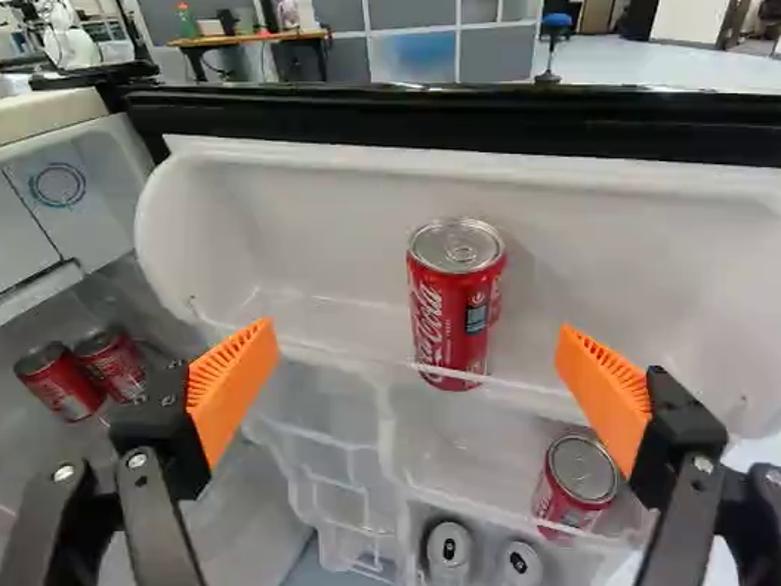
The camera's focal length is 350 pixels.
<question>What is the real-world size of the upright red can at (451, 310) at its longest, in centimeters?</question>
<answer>9.2</answer>
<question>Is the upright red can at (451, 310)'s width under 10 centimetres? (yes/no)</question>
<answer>yes</answer>
